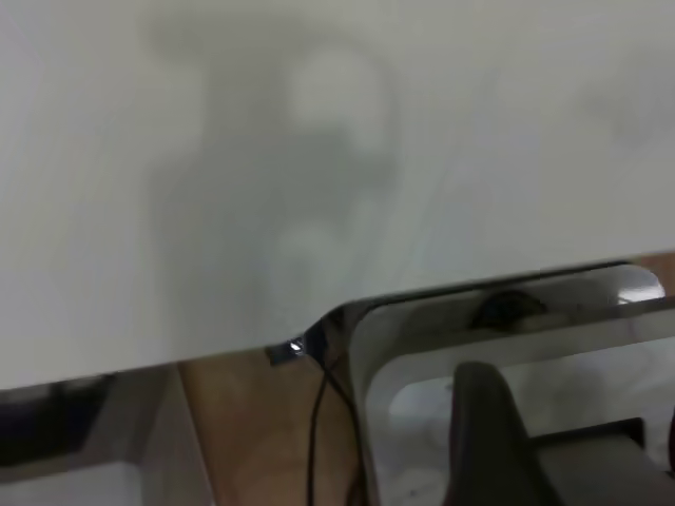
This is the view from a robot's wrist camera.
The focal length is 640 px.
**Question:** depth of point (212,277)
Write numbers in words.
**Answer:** eighteen inches

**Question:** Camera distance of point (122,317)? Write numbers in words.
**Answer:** eighteen inches

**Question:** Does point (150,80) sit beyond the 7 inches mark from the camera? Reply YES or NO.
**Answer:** YES

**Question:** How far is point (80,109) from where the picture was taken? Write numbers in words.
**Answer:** sixteen inches

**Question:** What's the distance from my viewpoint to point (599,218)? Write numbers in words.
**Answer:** nineteen inches

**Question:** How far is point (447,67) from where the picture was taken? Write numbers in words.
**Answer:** seventeen inches

